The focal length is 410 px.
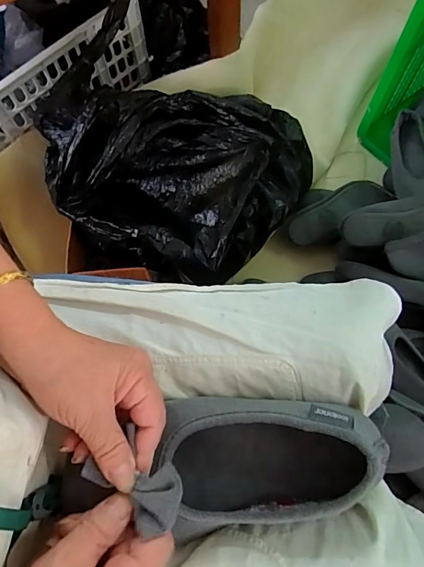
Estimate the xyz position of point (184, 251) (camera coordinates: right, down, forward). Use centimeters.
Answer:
(-4.1, -4.9, 61.1)

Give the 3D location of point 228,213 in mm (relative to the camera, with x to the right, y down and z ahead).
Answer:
(25, -108, 615)

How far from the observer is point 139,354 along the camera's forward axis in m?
0.301

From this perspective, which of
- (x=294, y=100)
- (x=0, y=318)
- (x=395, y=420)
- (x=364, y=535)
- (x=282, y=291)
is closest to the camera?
(x=0, y=318)

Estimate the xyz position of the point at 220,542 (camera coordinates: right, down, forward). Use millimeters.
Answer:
(6, 186, 310)

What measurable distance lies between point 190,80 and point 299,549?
73.6cm

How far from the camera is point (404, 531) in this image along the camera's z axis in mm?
324

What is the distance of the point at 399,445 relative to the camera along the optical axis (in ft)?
1.621

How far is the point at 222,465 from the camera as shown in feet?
1.092

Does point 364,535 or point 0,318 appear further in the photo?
point 364,535

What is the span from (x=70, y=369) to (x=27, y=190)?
0.655m

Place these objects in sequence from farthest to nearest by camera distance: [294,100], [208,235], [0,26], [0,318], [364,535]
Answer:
[294,100]
[0,26]
[208,235]
[364,535]
[0,318]

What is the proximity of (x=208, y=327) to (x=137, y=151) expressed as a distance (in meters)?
0.373

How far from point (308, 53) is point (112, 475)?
1.027m

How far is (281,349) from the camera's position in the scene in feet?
1.112

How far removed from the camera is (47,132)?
658mm

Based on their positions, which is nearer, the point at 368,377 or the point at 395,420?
the point at 368,377

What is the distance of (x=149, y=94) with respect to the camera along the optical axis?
0.587m

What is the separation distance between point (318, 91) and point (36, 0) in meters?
0.663

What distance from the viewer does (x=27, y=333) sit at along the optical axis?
27.2 centimetres

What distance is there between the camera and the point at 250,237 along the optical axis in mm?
680

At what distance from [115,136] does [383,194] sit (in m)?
0.536
